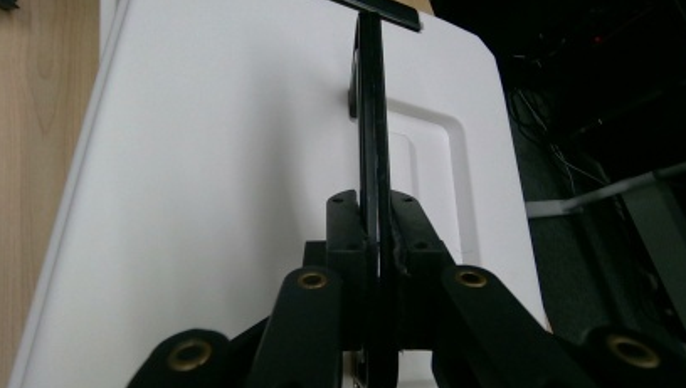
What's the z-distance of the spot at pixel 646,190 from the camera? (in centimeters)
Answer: Around 134.1 centimeters.
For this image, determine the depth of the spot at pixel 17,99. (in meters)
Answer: It's 0.274 meters away.
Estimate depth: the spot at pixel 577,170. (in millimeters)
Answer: The depth is 1770 millimeters.
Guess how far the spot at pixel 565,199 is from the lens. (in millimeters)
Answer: The spot at pixel 565,199 sits about 1685 millimeters away.
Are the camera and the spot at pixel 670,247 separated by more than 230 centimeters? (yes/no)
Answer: no
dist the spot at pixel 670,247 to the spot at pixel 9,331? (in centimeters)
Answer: Estimated: 175.6 centimeters.
